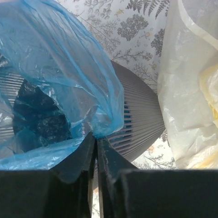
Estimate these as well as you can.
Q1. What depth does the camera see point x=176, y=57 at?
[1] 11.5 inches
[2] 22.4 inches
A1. 1

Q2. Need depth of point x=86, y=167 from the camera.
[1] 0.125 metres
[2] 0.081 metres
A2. 2

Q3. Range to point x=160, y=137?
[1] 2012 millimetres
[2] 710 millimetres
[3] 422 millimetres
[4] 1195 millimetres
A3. 3

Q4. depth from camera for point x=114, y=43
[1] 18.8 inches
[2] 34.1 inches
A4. 1

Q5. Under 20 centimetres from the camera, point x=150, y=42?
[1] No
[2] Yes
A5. 1

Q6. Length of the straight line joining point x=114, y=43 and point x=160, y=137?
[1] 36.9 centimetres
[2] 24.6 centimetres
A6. 2

